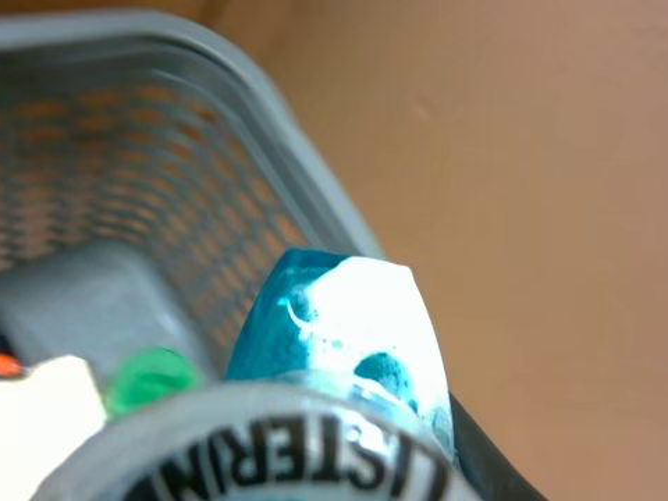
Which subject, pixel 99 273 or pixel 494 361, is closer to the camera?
pixel 99 273

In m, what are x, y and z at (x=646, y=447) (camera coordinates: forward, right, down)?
(0.462, 0.322, 0.203)

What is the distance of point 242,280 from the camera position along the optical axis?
1.238 feet

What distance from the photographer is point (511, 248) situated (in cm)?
47.4

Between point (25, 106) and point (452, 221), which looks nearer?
point (25, 106)

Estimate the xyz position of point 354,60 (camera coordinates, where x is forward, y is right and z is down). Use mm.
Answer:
(507, 22, -213)

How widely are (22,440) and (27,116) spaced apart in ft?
0.78

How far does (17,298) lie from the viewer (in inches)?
15.35

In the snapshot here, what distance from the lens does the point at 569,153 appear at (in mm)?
400

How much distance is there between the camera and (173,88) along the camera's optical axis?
308 millimetres

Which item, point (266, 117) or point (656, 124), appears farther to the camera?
point (656, 124)

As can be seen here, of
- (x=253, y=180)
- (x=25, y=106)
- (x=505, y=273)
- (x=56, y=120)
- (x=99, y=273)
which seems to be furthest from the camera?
(x=505, y=273)

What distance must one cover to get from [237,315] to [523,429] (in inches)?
15.46

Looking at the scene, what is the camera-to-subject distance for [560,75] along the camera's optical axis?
0.38 meters

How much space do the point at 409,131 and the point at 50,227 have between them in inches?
14.24

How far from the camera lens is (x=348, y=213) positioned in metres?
0.29

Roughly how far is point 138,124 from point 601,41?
0.36 meters

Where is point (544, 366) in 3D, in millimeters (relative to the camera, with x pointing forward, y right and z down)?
(502, 235, 130)

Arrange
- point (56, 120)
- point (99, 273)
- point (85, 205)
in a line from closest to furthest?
point (56, 120), point (85, 205), point (99, 273)

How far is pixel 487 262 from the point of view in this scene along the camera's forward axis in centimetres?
49.8

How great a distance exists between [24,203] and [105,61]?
135 mm

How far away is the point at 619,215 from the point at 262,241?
12.17 inches

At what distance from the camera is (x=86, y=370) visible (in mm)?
396
